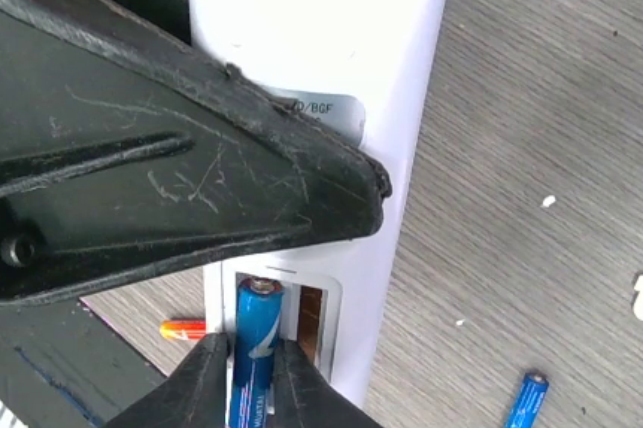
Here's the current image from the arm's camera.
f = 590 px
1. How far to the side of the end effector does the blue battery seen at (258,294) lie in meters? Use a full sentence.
The lateral offset of the blue battery seen at (258,294) from the gripper fingertips is 0.003 metres to the right.
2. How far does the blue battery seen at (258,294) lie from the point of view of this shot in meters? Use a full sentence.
Seen from the camera, the blue battery seen at (258,294) lies at a depth of 0.131 metres.
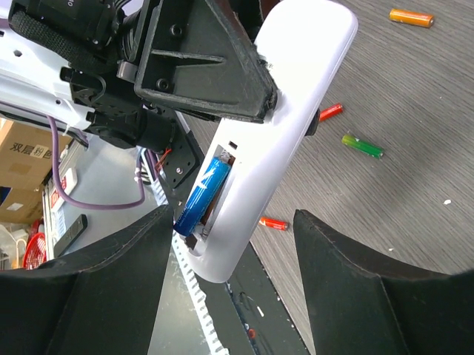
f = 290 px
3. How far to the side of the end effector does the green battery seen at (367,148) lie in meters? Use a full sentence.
The lateral offset of the green battery seen at (367,148) from the gripper fingertips is 0.131 metres to the right.
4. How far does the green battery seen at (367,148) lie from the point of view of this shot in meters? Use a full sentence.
Seen from the camera, the green battery seen at (367,148) lies at a depth of 0.286 metres.
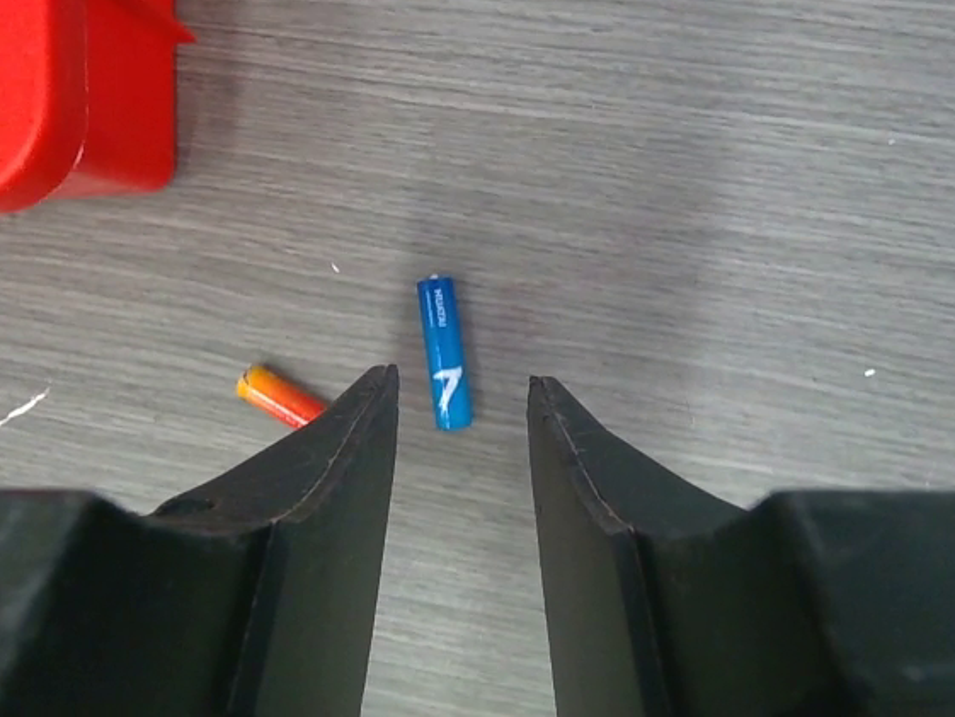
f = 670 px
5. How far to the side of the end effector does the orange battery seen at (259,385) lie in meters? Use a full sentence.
The lateral offset of the orange battery seen at (259,385) from the gripper fingertips is 0.058 metres to the left.
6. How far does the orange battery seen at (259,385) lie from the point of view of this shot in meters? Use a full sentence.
Seen from the camera, the orange battery seen at (259,385) lies at a depth of 0.189 metres.
